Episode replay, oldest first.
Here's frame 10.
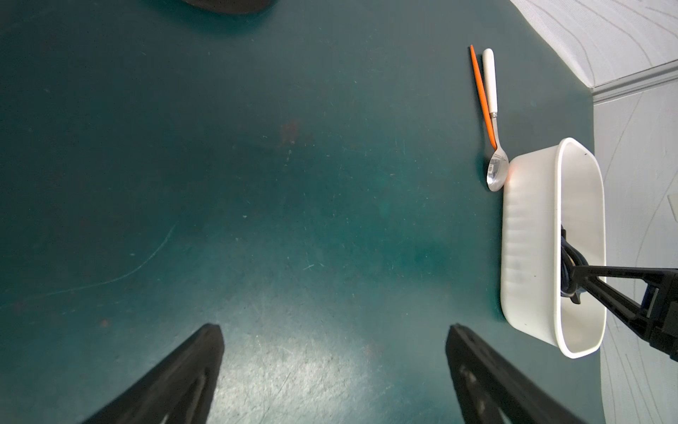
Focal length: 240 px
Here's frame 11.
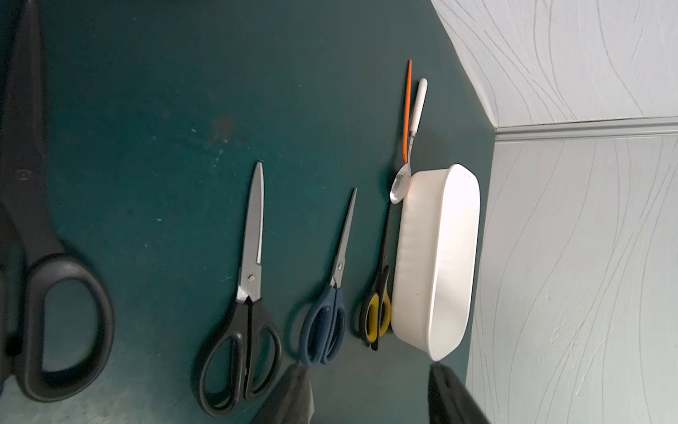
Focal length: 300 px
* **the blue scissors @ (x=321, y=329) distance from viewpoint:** 293 millimetres.
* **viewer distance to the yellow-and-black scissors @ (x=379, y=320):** 365 millimetres.
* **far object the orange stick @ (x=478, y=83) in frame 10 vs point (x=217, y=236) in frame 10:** The orange stick @ (x=478, y=83) in frame 10.
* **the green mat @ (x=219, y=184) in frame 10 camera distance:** 154 millimetres.
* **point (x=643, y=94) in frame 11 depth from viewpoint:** 541 millimetres.
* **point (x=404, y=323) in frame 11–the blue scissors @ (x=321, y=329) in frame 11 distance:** 140 millimetres.
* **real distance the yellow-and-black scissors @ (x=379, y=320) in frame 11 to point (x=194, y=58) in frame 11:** 303 millimetres.
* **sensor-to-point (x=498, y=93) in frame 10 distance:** 338 millimetres.
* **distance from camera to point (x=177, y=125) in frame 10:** 144 millimetres.
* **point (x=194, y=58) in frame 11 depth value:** 198 millimetres.
